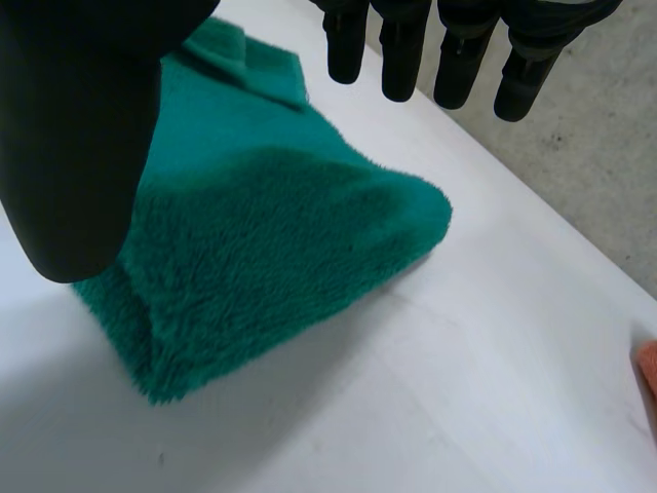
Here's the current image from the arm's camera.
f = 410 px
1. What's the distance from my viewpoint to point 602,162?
Along the camera's viewing axis, point 602,162 is 22 inches out.
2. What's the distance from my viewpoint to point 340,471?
Along the camera's viewing axis, point 340,471 is 5 inches out.
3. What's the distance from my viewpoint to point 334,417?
Along the camera's viewing axis, point 334,417 is 6 inches out.
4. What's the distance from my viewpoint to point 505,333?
Along the camera's viewing axis, point 505,333 is 10 inches out.
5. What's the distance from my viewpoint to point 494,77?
Along the camera's viewing axis, point 494,77 is 24 inches out.
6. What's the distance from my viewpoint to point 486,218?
Along the camera's viewing axis, point 486,218 is 16 inches out.
